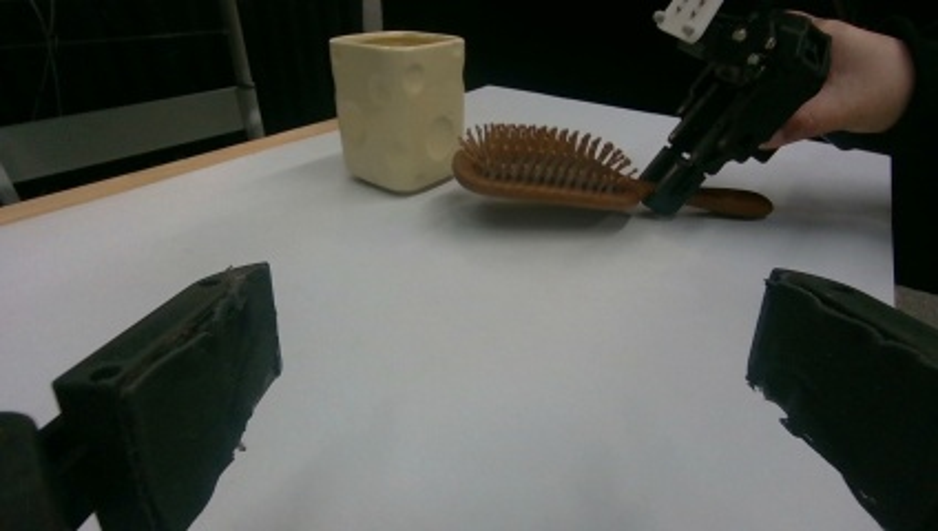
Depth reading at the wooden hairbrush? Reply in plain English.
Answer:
From where the picture was taken, the wooden hairbrush is about 32.6 cm away.
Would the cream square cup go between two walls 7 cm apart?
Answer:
no
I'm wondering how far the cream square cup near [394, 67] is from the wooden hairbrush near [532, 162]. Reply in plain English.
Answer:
The cream square cup near [394, 67] lies at a distance from the wooden hairbrush near [532, 162] of about 11.4 cm.
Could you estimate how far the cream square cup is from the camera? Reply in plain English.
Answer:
The estimated depth of the cream square cup from the camera is 32.7 cm.
